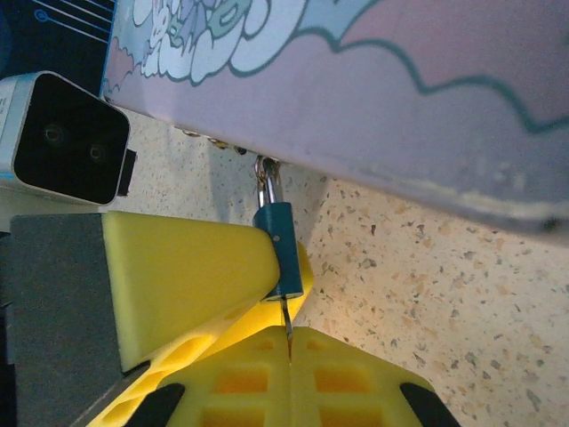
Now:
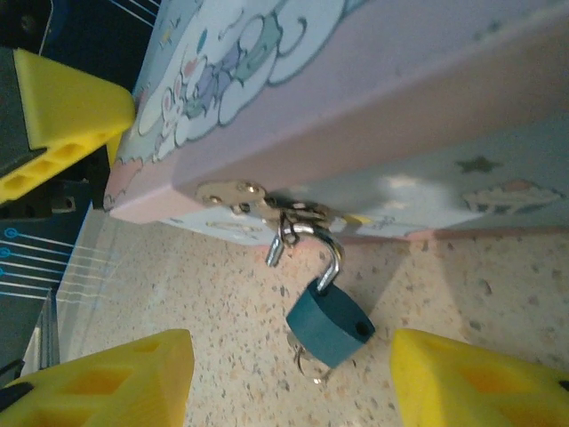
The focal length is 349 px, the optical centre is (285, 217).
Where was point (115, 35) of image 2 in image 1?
[66, 57]
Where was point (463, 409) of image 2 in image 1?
on the gripper
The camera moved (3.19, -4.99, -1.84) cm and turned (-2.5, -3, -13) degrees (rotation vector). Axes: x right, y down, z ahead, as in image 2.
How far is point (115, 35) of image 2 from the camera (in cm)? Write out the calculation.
Same point in image 1: (66, 57)
Lens distortion: small
With the camera's turn undone = (66, 57) rotated by (2.5, 3, 13) degrees = (128, 0)
Parallax in y = 0 − 35 = -35 px
Pixels from centre = 0 − 217 = -217 px
Depth = (focal length × move down − pixels from centre × move ahead) ÷ parallax = (349 × (-4.99) − (-217) × (-1.84)) ÷ (-35) = (-1741.51 − 399.28) ÷ (-35) = -2140.79 ÷ (-35) = 61.2 cm
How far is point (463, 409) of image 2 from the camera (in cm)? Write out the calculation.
Same point in image 1: it moves with the camera, so can't triangulate
Depth ≈ 5.7 cm
